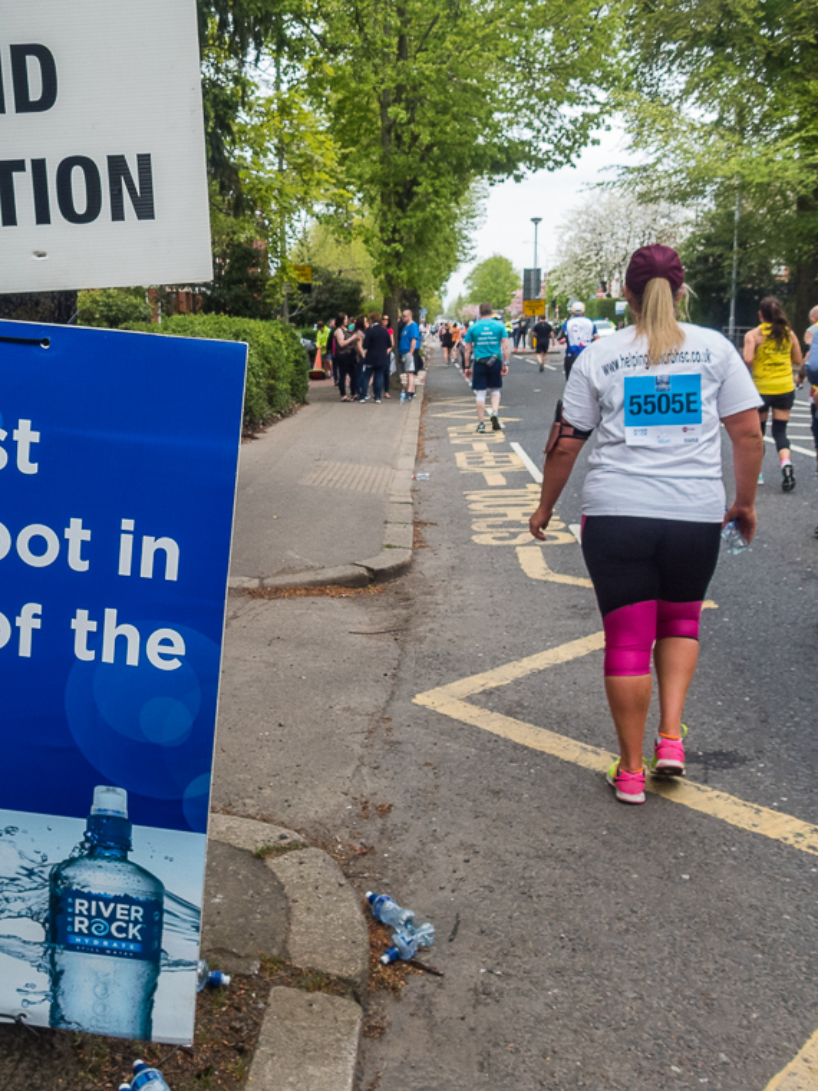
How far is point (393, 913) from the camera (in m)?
3.217
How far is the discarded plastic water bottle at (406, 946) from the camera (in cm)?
311.0
